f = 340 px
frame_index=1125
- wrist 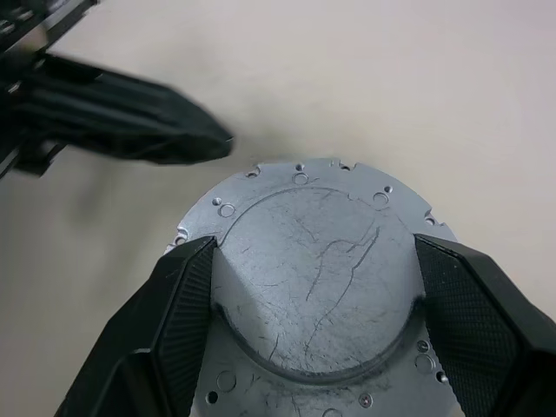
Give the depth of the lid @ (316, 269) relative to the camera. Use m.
0.094
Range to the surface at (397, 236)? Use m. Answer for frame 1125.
0.100
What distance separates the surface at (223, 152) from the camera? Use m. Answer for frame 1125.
0.130
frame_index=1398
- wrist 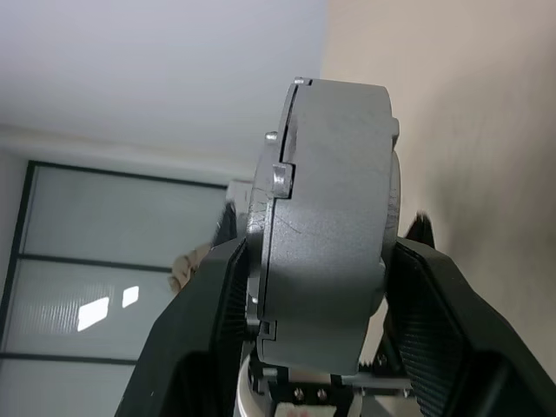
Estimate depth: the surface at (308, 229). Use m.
0.082
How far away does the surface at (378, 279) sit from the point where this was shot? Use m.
0.081
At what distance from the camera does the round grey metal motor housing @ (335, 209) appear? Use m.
0.081
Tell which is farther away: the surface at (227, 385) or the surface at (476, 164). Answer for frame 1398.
surface at (476, 164)
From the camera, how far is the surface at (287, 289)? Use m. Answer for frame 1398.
0.086
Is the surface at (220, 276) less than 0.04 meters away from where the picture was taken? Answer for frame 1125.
no
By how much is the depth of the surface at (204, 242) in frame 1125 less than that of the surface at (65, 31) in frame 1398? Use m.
0.816
